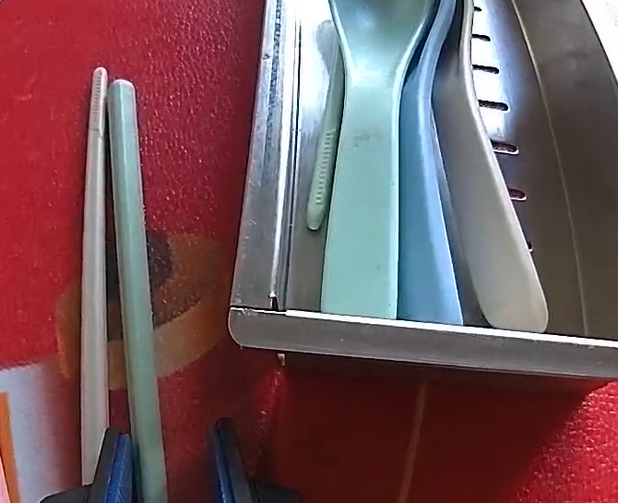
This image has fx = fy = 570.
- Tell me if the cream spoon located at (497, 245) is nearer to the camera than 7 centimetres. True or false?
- false
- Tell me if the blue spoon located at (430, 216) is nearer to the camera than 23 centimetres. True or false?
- true
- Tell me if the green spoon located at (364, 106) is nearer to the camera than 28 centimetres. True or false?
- true
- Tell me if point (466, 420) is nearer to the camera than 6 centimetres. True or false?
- false
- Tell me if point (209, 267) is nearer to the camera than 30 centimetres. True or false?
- true
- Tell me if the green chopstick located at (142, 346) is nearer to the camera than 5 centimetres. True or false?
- false
